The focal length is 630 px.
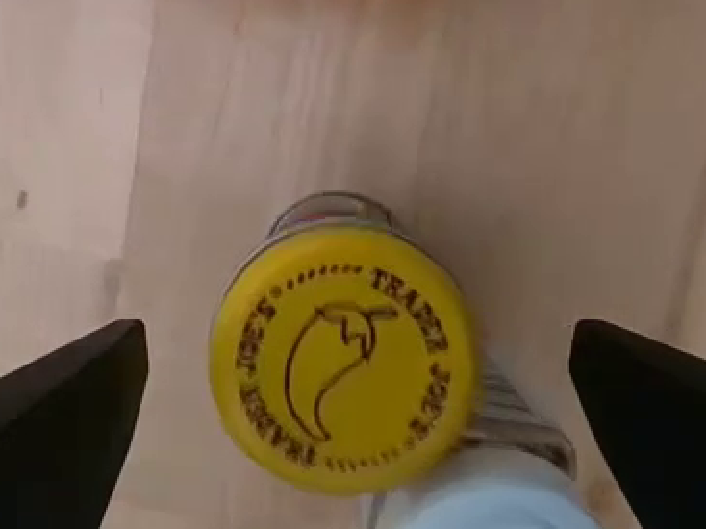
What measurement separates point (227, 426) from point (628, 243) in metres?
0.160

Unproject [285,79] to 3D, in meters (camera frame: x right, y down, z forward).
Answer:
(-0.022, -0.060, 0.201)

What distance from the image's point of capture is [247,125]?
20.3cm

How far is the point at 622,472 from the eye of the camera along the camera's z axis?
9.8 cm

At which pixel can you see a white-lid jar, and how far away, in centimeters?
(497, 522), 11.5 centimeters

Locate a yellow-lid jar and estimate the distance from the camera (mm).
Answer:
(341, 376), 108 mm

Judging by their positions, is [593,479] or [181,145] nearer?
[181,145]

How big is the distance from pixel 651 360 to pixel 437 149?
12.8cm

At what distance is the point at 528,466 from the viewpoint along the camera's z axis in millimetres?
121

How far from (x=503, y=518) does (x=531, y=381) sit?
11.4 cm

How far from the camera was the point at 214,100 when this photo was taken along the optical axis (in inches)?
7.93

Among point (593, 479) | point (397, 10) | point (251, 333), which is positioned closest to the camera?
point (251, 333)

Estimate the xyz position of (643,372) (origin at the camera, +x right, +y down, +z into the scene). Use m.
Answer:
(0.041, 0.015, 0.091)

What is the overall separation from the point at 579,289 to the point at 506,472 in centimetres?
11.5

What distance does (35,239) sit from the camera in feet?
0.680

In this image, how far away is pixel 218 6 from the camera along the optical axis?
19.6 cm

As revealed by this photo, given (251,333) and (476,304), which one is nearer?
(251,333)

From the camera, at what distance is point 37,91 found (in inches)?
7.79

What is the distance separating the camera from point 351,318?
107mm
